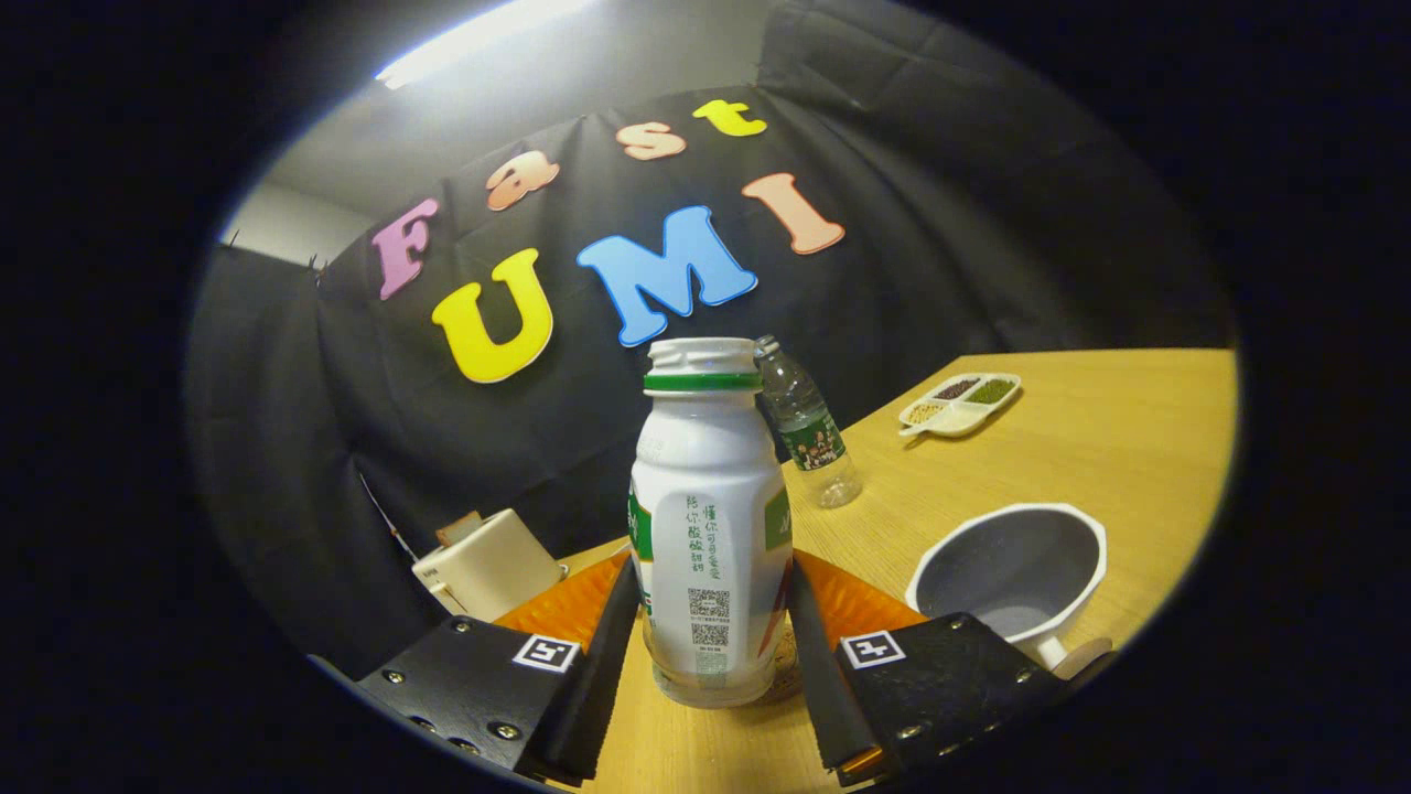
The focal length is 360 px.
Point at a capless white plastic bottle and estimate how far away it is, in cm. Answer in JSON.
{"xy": [709, 518], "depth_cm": 9.5}
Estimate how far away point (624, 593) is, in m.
0.103
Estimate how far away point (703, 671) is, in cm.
9.9
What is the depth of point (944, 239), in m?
0.668
